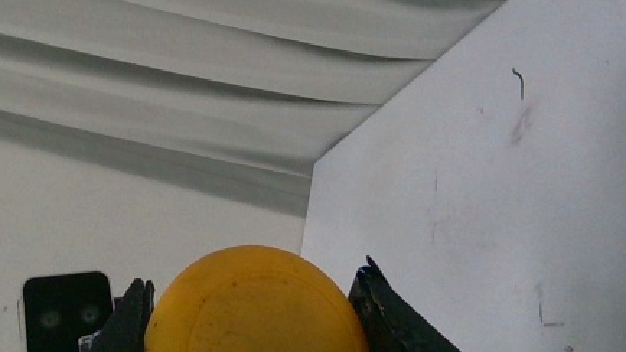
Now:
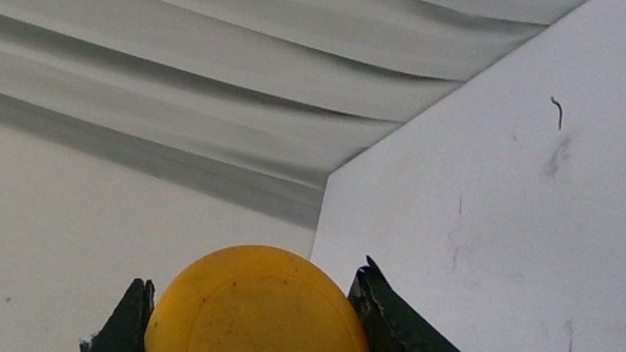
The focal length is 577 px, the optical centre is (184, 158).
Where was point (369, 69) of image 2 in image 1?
[341, 55]
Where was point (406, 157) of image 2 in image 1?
[385, 139]
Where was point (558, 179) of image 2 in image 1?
[524, 148]
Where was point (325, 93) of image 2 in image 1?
[301, 81]
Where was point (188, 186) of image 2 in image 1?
[177, 183]
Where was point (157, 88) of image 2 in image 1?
[138, 88]
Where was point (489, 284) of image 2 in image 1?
[466, 256]
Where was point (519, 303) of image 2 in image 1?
[494, 271]
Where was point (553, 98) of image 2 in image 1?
[514, 70]
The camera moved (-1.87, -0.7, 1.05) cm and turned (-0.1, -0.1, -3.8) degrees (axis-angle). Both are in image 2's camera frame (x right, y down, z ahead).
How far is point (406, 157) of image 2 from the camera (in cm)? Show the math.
Same point in image 1: (385, 139)
Lens distortion: small
With the camera's turn undone = (385, 139) rotated by (0.1, 0.1, 3.8) degrees = (387, 151)
Shift in x = 387 - 406 = -19 px
Pixels from centre = 387 - 184 = 203 px
Depth = (focal length * move right - pixels from centre * move ahead) / shift = (577 * (-1.87) - 203 * 1.05) / (-19) = (-1078.99 - 213.15) / (-19) = -1292.14 / (-19) = 68.0 cm
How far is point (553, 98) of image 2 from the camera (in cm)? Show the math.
Same point in image 1: (514, 70)
Lens distortion: small
With the camera's turn undone = (514, 70) rotated by (0.1, 0.1, 3.8) degrees = (521, 91)
Shift in x = 521 - 553 = -32 px
Pixels from centre = 521 - 184 = 337 px
Depth = (focal length * move right - pixels from centre * move ahead) / shift = (577 * (-1.87) - 337 * 1.05) / (-32) = (-1078.99 - 353.85) / (-32) = -1432.84 / (-32) = 44.8 cm
